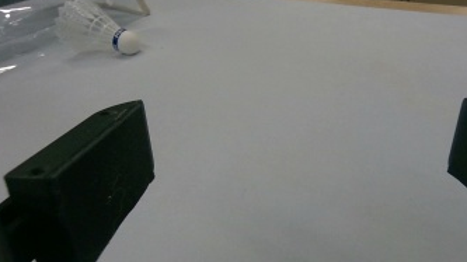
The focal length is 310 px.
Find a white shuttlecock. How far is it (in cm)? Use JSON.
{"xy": [87, 30], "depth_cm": 32.9}
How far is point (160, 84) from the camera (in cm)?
28.7
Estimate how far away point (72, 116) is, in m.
0.255
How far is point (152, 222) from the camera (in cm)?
16.7
